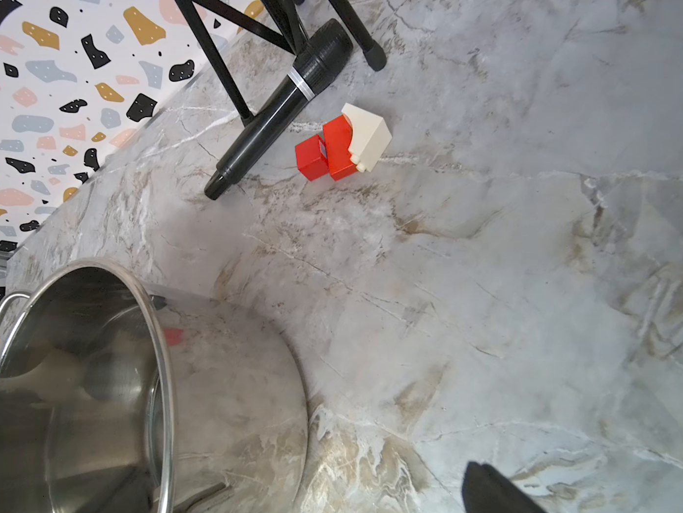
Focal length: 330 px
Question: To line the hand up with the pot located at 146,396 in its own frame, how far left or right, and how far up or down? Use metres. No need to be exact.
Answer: 0.20 m left, then 0.19 m down

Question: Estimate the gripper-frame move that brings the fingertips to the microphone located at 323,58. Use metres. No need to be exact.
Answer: 0.01 m right, then 0.14 m up, then 0.35 m forward

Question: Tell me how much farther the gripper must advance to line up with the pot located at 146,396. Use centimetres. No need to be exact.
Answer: About 23 cm

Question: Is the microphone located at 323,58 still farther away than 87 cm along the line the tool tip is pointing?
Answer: No

